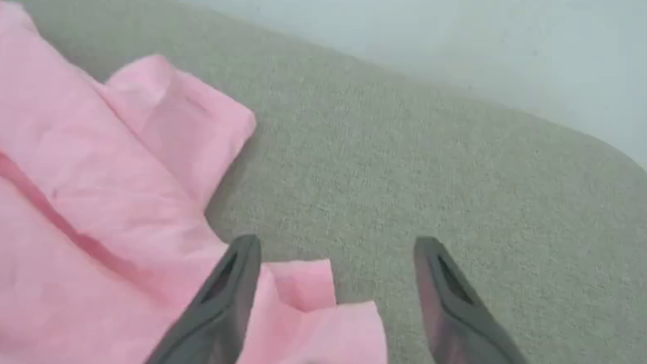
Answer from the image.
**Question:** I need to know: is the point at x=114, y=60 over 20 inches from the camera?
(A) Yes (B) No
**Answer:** B

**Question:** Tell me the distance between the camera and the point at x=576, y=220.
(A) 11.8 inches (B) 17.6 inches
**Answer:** A

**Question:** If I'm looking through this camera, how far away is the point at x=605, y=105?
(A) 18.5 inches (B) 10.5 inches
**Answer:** A

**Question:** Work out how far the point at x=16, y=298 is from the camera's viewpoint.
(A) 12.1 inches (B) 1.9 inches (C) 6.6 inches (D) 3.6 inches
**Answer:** C

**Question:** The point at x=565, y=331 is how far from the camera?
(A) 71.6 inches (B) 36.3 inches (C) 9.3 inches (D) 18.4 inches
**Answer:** C

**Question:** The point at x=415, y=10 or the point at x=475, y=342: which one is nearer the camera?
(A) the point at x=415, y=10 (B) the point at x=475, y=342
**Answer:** B

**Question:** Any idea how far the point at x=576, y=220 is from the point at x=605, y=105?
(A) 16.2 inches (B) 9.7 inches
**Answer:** B

